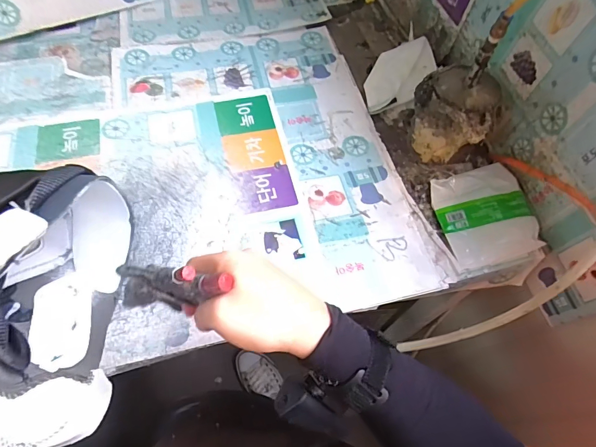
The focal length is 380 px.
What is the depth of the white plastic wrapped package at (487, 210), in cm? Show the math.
Edges: (471, 170), (502, 263)
True span ≈ 13.3 cm
Span in the image = sqrt((502 - 471)^2 + (263 - 170)^2) = 98 px
Distance = focal length * true span / span in the image = 380 * 13.3 / 98 = 51.6 cm
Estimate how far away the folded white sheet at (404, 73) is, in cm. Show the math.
Edges: (429, 44), (367, 110)
True span ≈ 14.6 cm
Span in the image = sqrt((429 - 367)^2 + (110 - 44)^2) = 91 px
Distance = focal length * true span / span in the image = 380 * 14.6 / 91 = 61.0 cm
